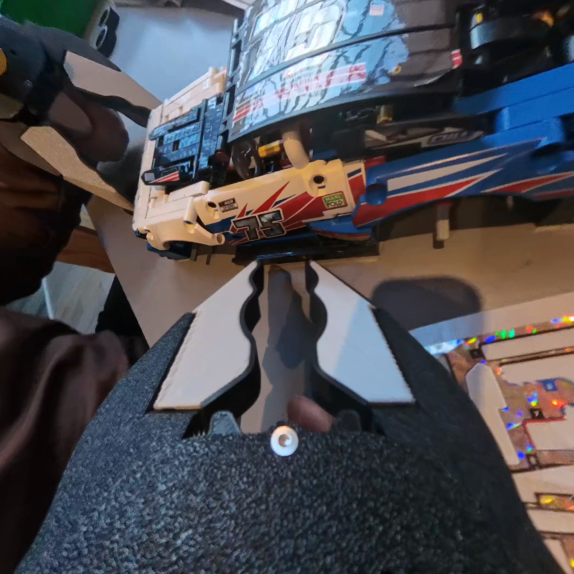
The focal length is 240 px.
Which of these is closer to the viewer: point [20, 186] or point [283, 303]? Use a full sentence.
Of point [20, 186] and point [283, 303], the lower depth value goes to point [283, 303].
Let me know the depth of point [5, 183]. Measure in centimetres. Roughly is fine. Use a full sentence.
In this image, the depth of point [5, 183] is roughly 27cm.
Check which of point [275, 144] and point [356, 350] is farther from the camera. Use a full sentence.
Between point [275, 144] and point [356, 350], the greater distance from the camera belongs to point [275, 144].
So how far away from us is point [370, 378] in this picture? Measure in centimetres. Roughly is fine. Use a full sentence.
The camera sees point [370, 378] at a depth of 7cm.
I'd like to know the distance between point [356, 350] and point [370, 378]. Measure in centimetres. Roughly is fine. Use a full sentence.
The Euclidean distance from point [356, 350] to point [370, 378] measures 1cm.
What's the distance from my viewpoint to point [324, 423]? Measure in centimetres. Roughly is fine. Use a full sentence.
The range from the camera to point [324, 423] is 13cm.
